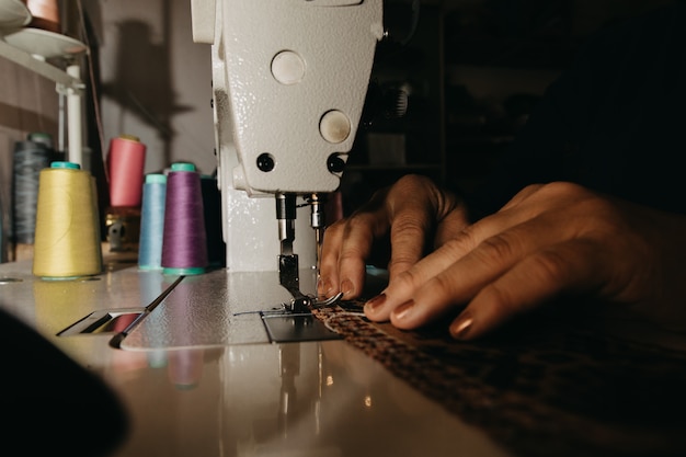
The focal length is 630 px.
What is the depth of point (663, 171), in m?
0.737
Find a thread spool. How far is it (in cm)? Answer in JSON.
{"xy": [66, 224], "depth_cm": 65.0}
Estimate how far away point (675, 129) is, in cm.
73.1
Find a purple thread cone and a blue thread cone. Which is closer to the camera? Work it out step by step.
Purple thread cone: pixel (184, 223), depth ≈ 69.3 cm
Blue thread cone: pixel (152, 221), depth ≈ 77.0 cm
Comparison: 69.3 < 77.0
Closer: purple thread cone
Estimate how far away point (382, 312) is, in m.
0.421
